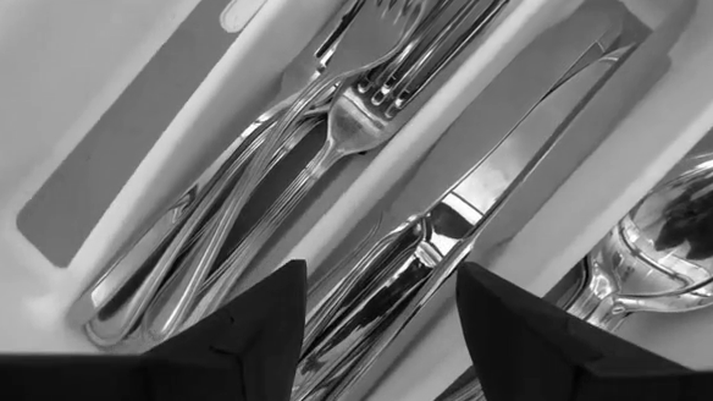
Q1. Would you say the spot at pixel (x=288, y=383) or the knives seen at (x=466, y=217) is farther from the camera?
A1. The knives seen at (x=466, y=217)

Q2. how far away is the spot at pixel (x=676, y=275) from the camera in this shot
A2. About 126 mm

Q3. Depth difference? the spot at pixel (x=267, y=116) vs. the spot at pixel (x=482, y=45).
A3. About 25 mm

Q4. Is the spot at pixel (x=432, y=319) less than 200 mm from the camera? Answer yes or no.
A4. Yes

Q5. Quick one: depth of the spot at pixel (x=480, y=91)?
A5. About 142 mm

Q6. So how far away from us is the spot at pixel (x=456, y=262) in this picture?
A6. About 144 mm

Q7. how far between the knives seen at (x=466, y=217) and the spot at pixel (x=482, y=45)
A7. About 58 mm

